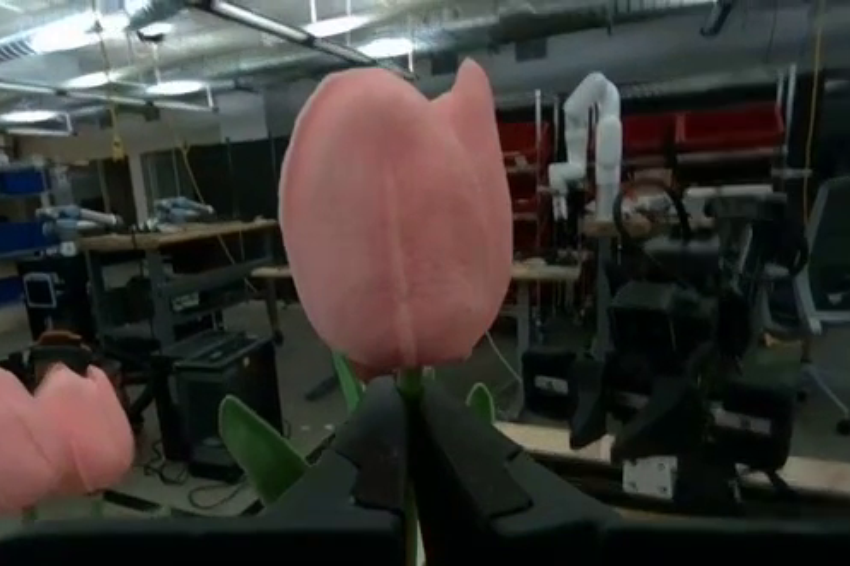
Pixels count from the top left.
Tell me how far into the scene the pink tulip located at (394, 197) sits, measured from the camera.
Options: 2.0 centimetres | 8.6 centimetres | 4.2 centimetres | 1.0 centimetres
8.6 centimetres
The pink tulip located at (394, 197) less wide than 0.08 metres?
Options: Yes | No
Yes
